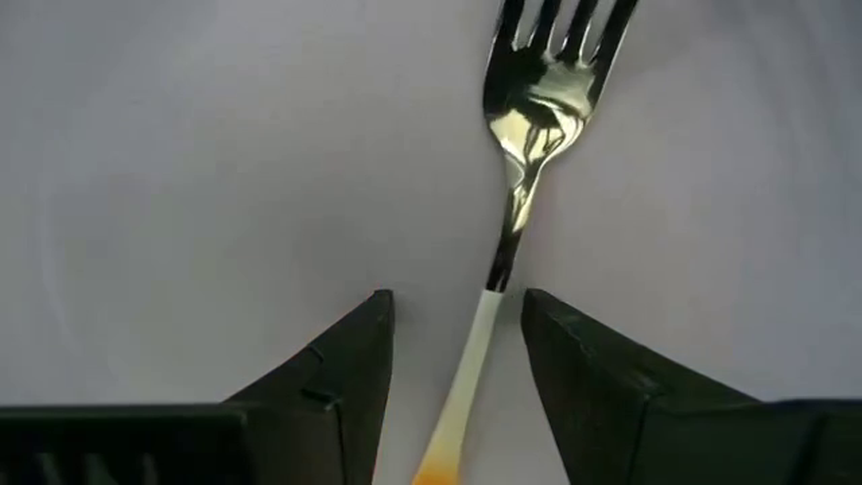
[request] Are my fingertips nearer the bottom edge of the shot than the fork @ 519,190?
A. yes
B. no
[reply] A. yes
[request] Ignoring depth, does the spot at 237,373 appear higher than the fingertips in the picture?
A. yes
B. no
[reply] B. no
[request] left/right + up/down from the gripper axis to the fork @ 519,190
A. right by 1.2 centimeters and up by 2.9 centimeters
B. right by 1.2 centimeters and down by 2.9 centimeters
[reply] A. right by 1.2 centimeters and up by 2.9 centimeters
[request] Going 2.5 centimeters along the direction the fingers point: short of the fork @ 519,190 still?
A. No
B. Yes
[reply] A. No
